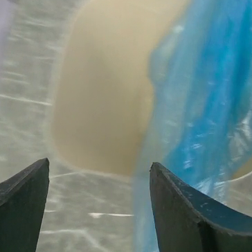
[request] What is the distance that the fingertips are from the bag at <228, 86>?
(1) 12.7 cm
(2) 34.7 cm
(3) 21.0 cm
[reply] 1
